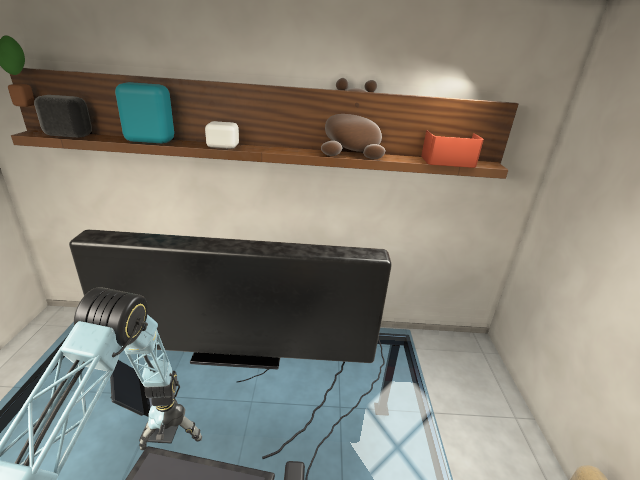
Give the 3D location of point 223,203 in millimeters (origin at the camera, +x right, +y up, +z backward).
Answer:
(-716, 271, -2727)

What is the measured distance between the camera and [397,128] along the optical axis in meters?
2.28

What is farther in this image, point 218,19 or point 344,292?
point 218,19

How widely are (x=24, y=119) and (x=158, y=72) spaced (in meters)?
0.89

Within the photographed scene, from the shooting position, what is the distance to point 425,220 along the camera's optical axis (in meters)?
2.76

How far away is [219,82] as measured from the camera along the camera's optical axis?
2.18 meters

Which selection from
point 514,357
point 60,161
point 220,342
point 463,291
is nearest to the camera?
point 220,342

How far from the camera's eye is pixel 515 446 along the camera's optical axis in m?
2.32

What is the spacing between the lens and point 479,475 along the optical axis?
7.032 ft

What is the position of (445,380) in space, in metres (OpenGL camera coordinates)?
(0.939, -1.051, -2.750)

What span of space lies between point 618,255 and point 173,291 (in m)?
2.23

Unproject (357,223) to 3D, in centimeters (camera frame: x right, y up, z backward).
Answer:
(28.4, 12.5, -278.0)

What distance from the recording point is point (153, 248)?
1.57 m

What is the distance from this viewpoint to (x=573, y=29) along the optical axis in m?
2.16

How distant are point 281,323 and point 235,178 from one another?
129.4 centimetres

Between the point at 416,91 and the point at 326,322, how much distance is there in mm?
1576

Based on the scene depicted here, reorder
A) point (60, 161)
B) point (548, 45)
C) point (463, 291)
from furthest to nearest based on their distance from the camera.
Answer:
point (463, 291) > point (60, 161) > point (548, 45)

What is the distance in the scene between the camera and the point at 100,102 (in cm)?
224.7

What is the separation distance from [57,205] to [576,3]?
3.67 m

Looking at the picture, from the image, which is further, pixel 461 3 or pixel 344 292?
pixel 461 3

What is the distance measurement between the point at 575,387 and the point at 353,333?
1444 mm

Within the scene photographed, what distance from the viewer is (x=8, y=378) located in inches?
99.27
